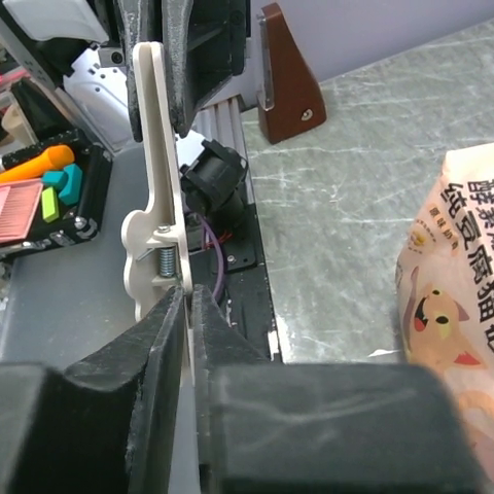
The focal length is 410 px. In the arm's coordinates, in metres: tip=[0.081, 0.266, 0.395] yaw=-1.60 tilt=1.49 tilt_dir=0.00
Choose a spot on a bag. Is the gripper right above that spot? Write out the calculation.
Bag: at (461, 257)
Going straight down, the gripper lands at: (336, 447)
Gap right in the image: about 0.146 m
Gap up in the image: about 0.117 m
Image right, in the arm's axes = (cos(yaw), sin(yaw)) = (cos(-1.60), sin(-1.60)) = (-0.029, -1.000)
Image up, in the arm's axes = (-sin(yaw), cos(yaw)) = (1.000, -0.029)
Move = gap right * image right + gap up * image up = 0.146 * (-0.029, -1.000) + 0.117 * (1.000, -0.029) = (0.113, -0.149) m
New position = tip + move = (0.081, 0.266) + (0.113, -0.149) = (0.194, 0.117) m
Distance to move = sqrt(0.113^2 + (-0.149)^2) = 0.187 m
Lined up (within 0.02 m)? 0.187 >= 0.02, so no
